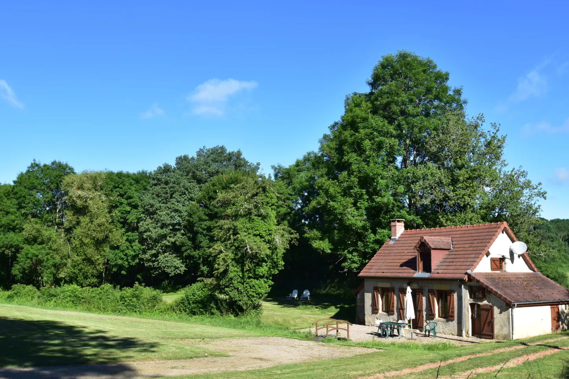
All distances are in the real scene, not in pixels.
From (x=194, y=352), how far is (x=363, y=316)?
17518mm

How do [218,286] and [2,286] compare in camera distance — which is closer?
[218,286]

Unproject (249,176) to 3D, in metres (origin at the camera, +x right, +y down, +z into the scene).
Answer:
(-3.06, -1.15, 43.71)

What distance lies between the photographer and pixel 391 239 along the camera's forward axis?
34033mm

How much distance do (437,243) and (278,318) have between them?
1317 centimetres

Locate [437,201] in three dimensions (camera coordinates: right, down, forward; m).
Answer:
(11.33, 0.90, 36.48)

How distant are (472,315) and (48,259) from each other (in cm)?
4080

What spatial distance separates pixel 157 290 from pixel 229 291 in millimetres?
6606

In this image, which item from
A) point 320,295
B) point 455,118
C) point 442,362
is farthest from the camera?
point 320,295

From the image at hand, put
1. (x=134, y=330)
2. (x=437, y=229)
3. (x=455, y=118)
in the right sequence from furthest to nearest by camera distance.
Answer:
(x=455, y=118) → (x=437, y=229) → (x=134, y=330)

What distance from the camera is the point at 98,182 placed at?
53724mm

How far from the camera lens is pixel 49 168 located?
188 ft

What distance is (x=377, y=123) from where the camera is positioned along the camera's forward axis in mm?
40096

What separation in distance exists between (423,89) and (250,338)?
1066 inches

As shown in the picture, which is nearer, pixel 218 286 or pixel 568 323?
pixel 568 323

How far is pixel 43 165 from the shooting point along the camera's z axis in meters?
57.3

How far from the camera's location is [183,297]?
34.6 m

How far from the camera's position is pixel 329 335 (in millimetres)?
26178

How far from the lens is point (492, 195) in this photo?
3621 centimetres

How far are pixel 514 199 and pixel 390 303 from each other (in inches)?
505

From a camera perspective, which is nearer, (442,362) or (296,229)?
(442,362)

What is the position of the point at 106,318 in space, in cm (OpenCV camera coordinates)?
(-1077, 780, 3014)

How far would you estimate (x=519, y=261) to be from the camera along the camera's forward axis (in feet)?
93.1
